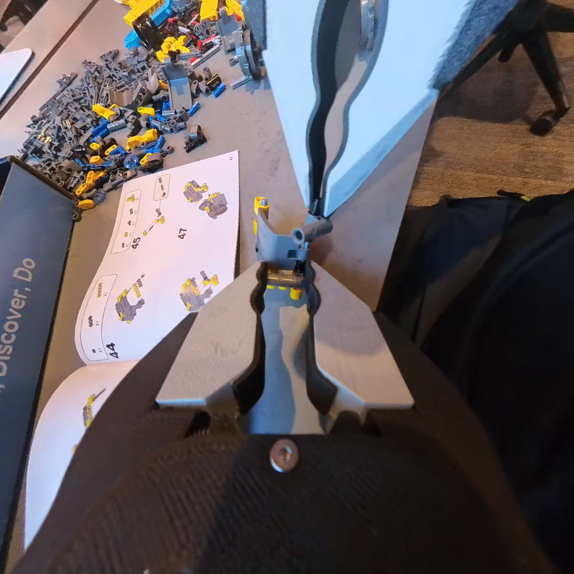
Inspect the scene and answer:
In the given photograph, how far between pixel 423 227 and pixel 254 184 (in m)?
0.182

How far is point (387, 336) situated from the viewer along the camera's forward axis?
0.273ft

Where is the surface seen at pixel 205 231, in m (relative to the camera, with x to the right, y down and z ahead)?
(-0.067, -0.045, 0.199)

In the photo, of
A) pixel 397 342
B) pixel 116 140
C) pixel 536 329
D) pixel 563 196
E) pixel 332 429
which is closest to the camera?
pixel 332 429

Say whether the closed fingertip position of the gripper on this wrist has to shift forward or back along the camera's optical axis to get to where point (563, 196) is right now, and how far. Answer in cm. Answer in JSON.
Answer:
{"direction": "forward", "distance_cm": 3.6}

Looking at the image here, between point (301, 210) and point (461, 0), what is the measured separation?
0.438 ft

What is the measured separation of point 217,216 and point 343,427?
0.187 meters

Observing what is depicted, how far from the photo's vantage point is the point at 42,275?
0.206 meters

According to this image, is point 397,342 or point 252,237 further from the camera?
point 252,237

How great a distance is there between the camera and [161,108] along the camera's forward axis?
0.267m

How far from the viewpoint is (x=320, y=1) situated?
0.071 metres

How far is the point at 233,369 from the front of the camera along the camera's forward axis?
72mm

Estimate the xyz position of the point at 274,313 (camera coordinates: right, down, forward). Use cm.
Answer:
(-0.9, 1.8, 16.6)

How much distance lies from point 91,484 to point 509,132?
4.411ft

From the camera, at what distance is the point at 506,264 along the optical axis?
6.33 inches

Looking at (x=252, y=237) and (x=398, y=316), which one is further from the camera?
(x=398, y=316)

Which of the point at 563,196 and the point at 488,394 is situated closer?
the point at 488,394

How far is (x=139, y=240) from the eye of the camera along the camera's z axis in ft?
0.698

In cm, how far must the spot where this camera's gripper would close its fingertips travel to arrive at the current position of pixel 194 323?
7.7

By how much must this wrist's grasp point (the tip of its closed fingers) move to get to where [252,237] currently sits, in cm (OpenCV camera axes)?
(-2.7, -2.4, 3.8)

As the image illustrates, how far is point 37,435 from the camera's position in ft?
0.488

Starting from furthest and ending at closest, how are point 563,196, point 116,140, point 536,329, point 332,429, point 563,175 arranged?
point 563,175
point 116,140
point 563,196
point 536,329
point 332,429

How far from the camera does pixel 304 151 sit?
103mm

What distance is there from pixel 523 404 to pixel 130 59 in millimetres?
519

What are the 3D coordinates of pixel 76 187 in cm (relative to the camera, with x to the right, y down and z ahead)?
(-22.7, -10.7, 26.0)

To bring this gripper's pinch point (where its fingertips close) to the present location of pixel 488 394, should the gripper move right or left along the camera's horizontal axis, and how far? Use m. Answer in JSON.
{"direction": "right", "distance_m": 0.120}

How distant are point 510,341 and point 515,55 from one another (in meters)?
1.510
